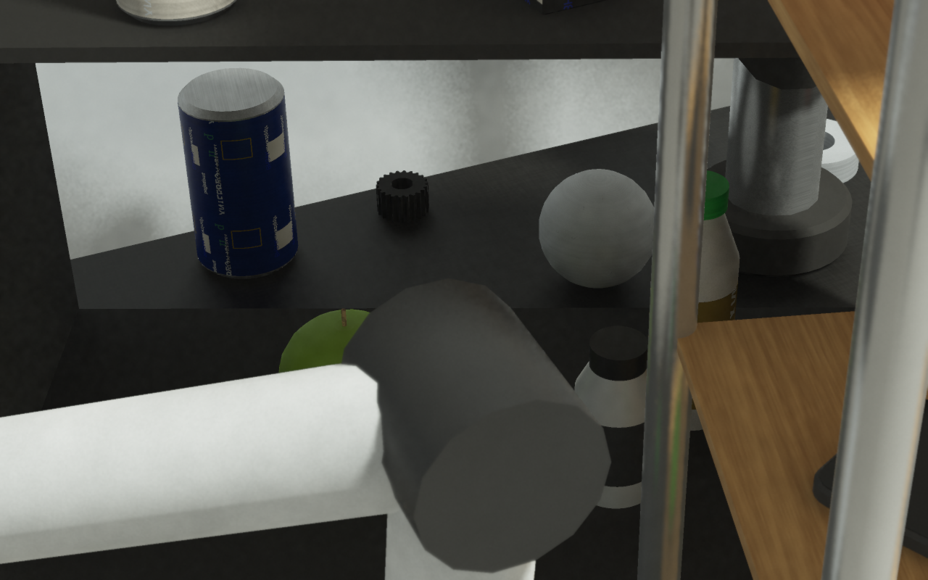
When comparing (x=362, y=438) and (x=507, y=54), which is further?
(x=507, y=54)

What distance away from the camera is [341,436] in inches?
17.50

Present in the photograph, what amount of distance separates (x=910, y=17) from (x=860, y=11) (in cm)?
13.3

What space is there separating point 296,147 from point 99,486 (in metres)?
0.822

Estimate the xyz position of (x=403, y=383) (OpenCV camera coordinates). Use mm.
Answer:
(-15, 24, 438)

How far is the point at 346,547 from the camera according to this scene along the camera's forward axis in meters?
0.899

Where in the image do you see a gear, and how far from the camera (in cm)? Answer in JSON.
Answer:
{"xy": [402, 196], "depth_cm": 116.5}

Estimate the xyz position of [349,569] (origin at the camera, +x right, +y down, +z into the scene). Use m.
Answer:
(-0.058, 0.142, 0.886)

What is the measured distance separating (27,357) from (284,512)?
552 millimetres

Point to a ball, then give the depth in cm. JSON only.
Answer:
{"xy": [597, 228], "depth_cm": 105.5}

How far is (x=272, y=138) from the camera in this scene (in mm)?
1073

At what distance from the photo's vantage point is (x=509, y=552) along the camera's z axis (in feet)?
1.457

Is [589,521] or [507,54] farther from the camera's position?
[589,521]

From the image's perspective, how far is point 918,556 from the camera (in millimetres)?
599

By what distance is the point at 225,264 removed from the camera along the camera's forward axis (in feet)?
3.651

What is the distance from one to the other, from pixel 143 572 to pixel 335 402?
1.550ft

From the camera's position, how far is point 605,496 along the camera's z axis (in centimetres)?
91.6

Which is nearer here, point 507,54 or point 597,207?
point 507,54

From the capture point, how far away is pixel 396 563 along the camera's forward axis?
468mm
